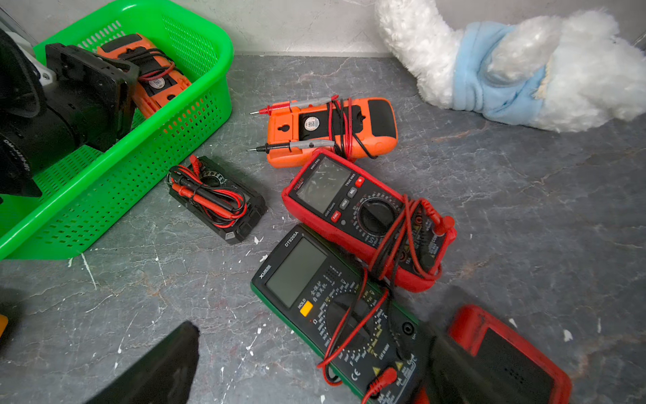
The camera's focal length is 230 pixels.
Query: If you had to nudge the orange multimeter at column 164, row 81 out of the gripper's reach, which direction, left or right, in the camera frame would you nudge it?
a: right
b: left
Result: b
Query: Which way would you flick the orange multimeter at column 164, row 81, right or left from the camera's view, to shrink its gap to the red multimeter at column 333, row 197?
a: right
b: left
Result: a
